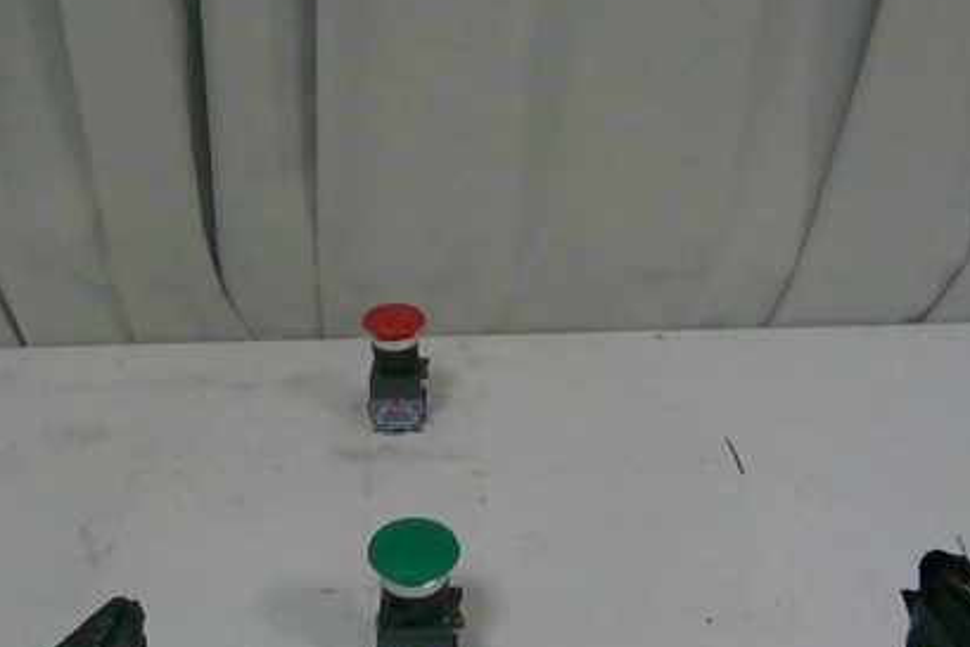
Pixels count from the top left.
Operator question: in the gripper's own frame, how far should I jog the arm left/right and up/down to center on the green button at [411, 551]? left by 1.1 centimeters; down by 17.8 centimeters
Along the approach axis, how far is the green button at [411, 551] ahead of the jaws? 22.3 centimeters
